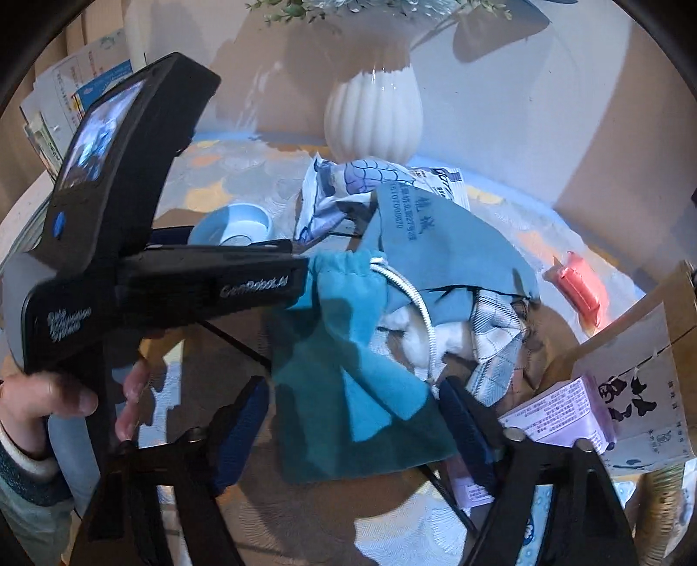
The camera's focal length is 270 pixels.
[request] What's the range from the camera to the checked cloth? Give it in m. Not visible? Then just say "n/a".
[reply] 0.122
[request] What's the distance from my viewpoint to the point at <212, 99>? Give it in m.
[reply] 0.283
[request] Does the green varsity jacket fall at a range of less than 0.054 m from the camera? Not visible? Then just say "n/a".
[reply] n/a
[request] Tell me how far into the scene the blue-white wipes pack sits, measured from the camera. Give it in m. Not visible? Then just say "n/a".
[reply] 0.164
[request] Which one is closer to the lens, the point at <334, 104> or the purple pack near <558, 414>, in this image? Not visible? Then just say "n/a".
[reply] purple pack near <558, 414>
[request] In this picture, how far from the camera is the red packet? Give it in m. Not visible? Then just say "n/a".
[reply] 0.157
